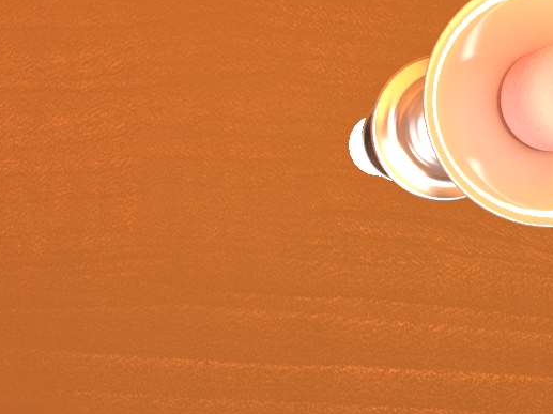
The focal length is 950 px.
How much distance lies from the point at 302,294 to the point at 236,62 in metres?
0.07

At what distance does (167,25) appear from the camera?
0.93 feet

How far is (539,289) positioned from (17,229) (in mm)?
156

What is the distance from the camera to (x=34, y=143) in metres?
0.29

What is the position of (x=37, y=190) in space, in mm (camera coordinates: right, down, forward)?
(-71, -5, 286)

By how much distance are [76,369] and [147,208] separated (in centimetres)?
5

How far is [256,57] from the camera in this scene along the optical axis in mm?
280

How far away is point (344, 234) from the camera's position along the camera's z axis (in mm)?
282

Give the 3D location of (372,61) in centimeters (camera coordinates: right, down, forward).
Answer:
(3, -4, 28)

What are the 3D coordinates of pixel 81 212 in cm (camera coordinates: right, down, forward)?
(-6, 0, 29)

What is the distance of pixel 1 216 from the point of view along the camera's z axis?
0.94 ft

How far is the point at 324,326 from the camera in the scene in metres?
0.28

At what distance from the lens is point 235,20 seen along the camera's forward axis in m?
0.28

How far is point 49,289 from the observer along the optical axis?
287 mm

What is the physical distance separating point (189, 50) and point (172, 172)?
37 millimetres

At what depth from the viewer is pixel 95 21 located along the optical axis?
28 cm

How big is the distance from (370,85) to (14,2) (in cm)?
11

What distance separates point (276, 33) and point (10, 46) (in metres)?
0.08
